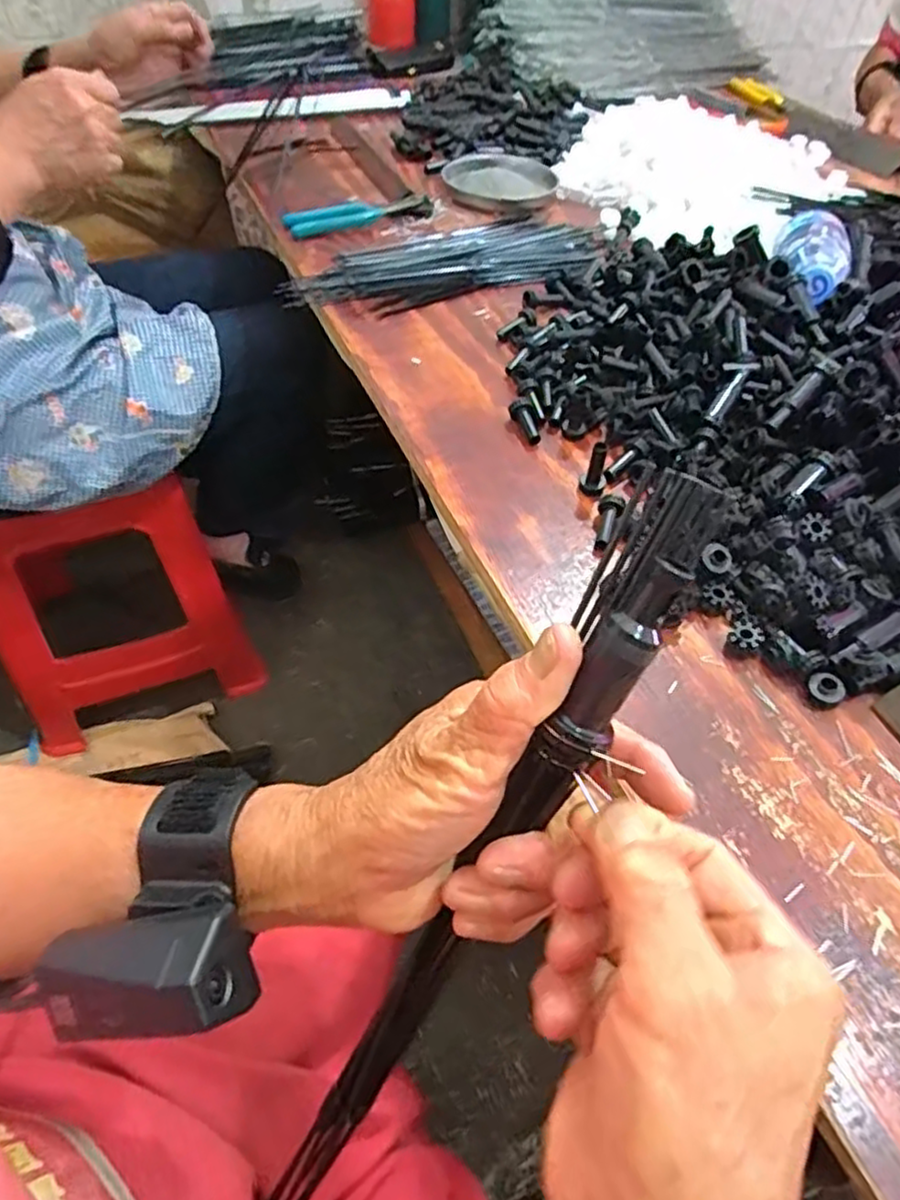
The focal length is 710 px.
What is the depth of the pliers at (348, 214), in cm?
76.4
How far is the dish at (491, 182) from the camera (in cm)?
85.2
